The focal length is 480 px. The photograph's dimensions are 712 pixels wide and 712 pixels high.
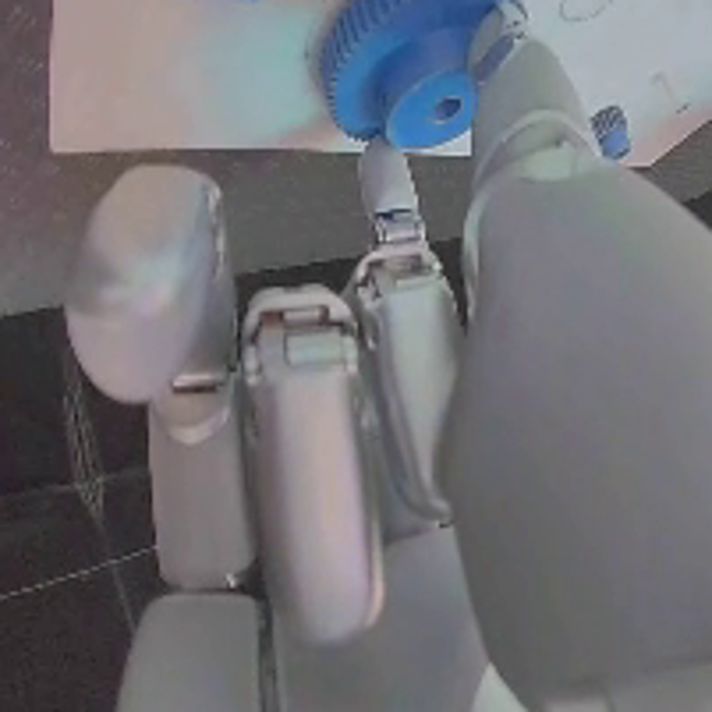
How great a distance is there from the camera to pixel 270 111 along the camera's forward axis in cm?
13.8

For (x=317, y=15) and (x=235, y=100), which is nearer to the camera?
(x=317, y=15)

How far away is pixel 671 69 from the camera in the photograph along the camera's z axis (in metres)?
0.183

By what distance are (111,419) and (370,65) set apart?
0.691 meters

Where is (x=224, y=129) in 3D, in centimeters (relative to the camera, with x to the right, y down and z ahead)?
(-4.2, -5.2, 13.8)

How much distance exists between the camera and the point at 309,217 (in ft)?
0.695

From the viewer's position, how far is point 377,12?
10.0 cm

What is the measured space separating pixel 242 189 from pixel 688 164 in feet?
1.423

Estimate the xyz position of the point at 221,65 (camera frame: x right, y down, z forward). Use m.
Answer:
(-0.038, -0.057, 0.114)

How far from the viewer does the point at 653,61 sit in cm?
17.1

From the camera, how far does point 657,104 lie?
0.711ft

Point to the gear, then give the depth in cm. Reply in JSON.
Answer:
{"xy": [412, 44], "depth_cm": 10.5}

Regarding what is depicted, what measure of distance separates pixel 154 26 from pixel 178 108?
0.027m

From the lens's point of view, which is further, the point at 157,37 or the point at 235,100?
the point at 235,100

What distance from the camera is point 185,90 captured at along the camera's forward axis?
11.9 cm

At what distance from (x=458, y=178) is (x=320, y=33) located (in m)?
0.127

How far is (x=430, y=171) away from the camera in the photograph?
20.7 centimetres
